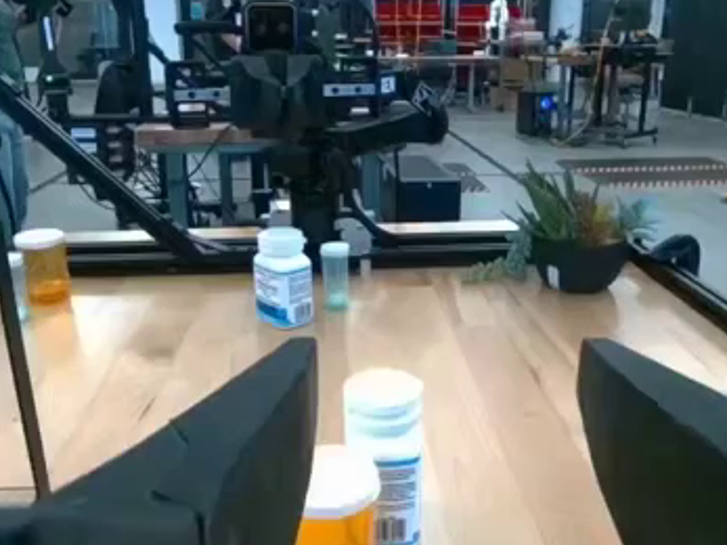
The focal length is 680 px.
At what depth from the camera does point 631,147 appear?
5311 millimetres

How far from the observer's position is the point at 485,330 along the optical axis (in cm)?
60.5

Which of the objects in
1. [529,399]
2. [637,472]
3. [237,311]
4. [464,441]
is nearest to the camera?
[637,472]

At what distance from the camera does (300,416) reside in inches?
3.66

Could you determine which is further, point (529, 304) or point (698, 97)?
point (698, 97)

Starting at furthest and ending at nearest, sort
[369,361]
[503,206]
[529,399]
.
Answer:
[503,206], [369,361], [529,399]

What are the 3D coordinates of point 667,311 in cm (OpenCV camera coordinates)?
(29.2, 3.7, 63.7)

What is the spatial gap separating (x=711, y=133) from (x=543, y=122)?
54.53 inches

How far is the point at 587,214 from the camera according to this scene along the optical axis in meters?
0.671

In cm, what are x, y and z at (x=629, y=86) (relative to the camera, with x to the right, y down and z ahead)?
(206.4, -143.5, 512.8)

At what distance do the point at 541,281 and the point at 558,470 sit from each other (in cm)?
33.6

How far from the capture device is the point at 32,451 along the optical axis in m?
0.320

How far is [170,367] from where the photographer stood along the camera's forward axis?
55.2 centimetres

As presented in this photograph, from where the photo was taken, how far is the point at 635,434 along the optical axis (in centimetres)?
8.6

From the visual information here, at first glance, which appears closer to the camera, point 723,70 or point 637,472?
point 637,472

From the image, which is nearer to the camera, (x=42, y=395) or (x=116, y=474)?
(x=116, y=474)

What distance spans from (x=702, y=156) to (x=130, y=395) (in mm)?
5582

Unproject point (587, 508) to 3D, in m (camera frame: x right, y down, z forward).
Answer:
(0.126, 0.132, 0.375)

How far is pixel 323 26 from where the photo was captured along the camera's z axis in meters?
0.635

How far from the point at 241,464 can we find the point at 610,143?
5687 millimetres

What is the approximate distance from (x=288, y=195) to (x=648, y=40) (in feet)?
16.458

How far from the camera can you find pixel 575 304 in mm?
658

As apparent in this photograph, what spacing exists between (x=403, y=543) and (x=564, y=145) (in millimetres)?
5255
